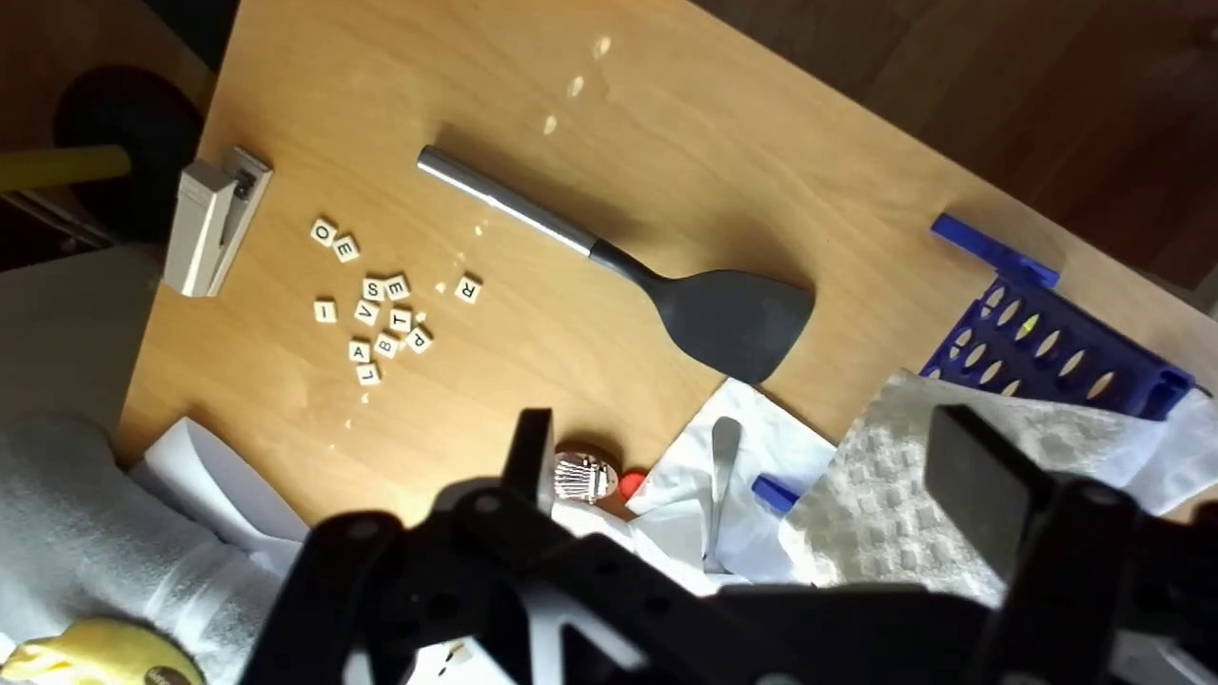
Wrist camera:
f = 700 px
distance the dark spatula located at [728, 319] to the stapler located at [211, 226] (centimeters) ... 43.3
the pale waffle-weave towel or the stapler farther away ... stapler
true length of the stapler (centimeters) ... 13.7
